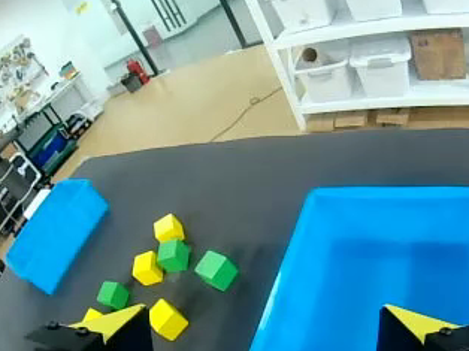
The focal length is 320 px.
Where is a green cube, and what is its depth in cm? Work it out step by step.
Pixel: (214, 266)
Opposite edges: (201, 260), (232, 281)
Apparent size = √((232 − 201)² + (281 − 260)²) = 37 px
True size ≈ 4.1 cm
Distance = focal length × true size ÷ apparent size = 320 × 4.1 ÷ 37 = 35.5 cm
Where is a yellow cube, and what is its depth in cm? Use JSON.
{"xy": [168, 321], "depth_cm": 30.6}
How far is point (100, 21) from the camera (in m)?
3.374
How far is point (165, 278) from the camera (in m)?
0.391
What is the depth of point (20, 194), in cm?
207.0
